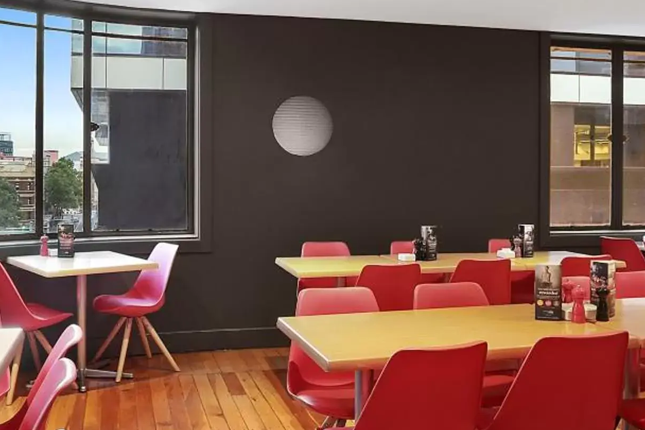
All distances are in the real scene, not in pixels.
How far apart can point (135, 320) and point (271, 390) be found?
1545mm

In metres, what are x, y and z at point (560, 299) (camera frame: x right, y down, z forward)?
(1.08, 0.38, 3.41)

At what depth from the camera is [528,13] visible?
6.37 metres

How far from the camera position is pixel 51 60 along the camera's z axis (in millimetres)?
6057

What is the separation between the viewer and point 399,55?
6.83m

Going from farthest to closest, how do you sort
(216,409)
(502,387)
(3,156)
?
(3,156) > (216,409) > (502,387)

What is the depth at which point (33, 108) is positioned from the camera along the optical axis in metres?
5.96

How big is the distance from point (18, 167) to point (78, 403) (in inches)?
83.6

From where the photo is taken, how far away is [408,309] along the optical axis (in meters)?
4.36

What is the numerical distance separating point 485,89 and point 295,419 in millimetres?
3871

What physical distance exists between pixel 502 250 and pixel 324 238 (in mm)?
1609

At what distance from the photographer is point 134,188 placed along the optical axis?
6478 millimetres

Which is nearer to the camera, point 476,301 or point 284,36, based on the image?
point 476,301

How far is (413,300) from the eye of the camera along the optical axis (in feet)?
13.6

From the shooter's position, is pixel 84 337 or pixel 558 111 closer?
pixel 84 337

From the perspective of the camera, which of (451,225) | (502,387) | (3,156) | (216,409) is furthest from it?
(451,225)

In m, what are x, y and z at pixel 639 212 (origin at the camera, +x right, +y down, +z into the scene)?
(3.35, -0.04, 7.92)

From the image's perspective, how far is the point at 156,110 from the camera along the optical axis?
6466 mm

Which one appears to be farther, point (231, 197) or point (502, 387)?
point (231, 197)

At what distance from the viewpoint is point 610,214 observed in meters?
7.78

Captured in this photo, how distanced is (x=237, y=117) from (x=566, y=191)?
11.5ft

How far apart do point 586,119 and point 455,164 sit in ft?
5.48

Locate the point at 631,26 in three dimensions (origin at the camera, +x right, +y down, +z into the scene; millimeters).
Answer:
(2875, -1763, 6908)
